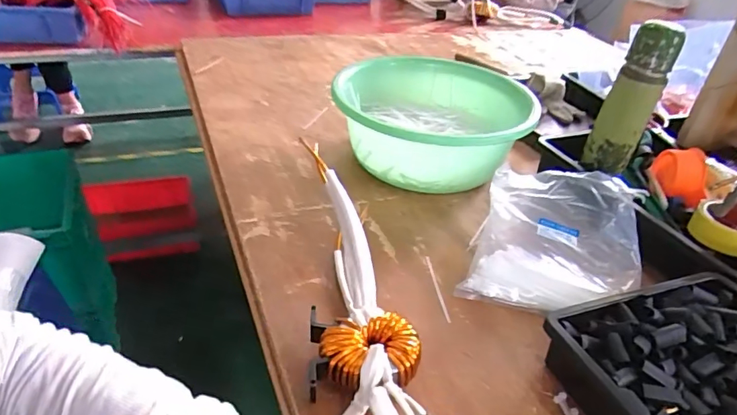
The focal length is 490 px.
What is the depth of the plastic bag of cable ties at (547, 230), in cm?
62.4
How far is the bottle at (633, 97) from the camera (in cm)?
69.8
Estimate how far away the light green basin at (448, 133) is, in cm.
80.3
